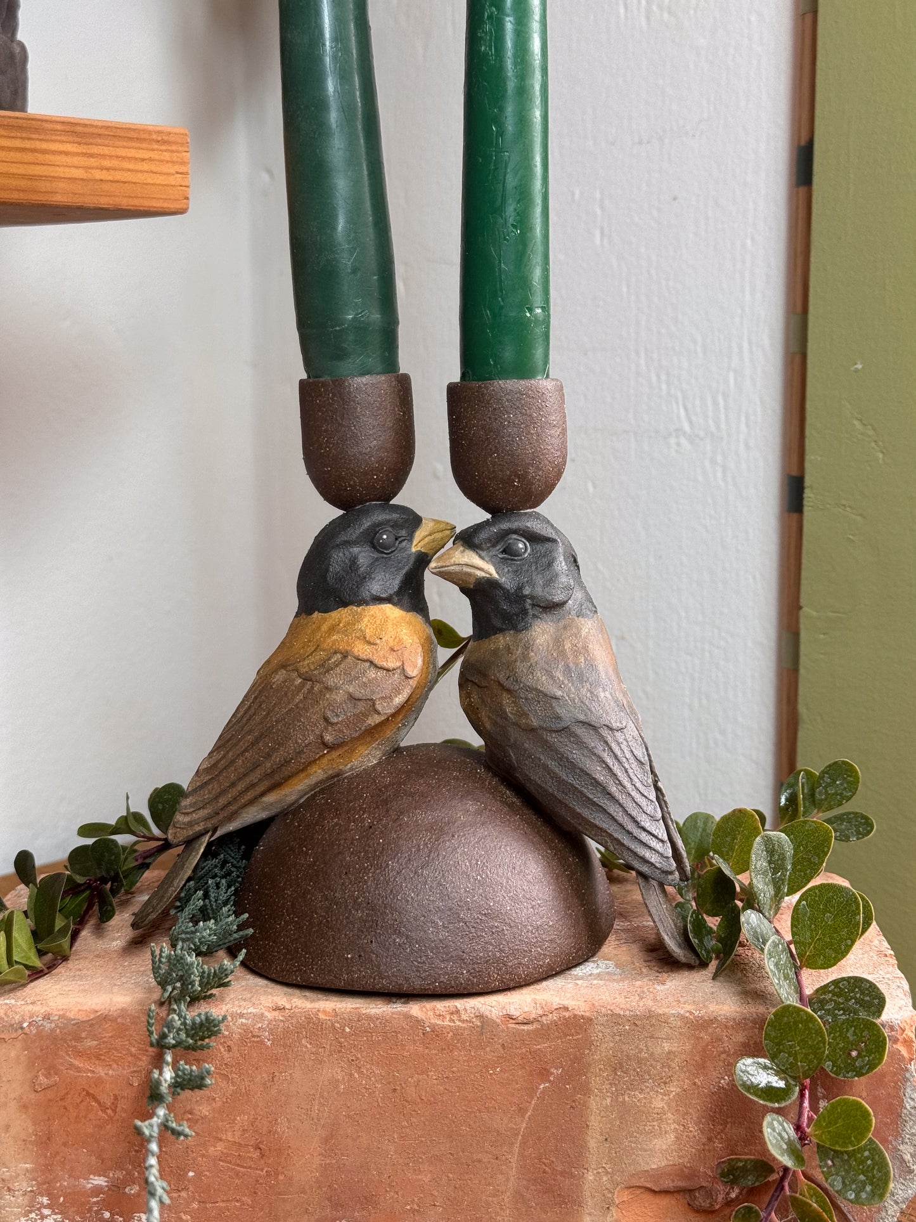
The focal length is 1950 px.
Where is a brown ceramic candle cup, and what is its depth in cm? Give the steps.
Location: (357, 436)
Opposite edges: (355, 378), (359, 503)
Size in the image = sqrt((359 - 355)^2 + (503 - 378)^2) = 125 px
True size ≈ 3.4 cm
Depth = focal length * true size / size in the image = 1950 * 3.4 / 125 = 53.0 cm
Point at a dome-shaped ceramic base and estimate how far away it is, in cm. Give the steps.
Location: (421, 884)
Opposite edges: (242, 887), (605, 880)
Size in the image = sqrt((605 - 242)^2 + (887 - 880)^2) = 363 px
True size ≈ 9.1 cm
Depth = focal length * true size / size in the image = 1950 * 9.1 / 363 = 48.9 cm
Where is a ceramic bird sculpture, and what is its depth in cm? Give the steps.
Location: (562, 702)
Opposite edges: (478, 527), (683, 959)
Size in the image = sqrt((683 - 478)^2 + (959 - 527)^2) = 478 px
True size ≈ 12.3 cm
Depth = focal length * true size / size in the image = 1950 * 12.3 / 478 = 50.2 cm
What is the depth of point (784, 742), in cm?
63.6
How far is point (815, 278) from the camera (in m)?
0.59
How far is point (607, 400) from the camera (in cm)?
64.6
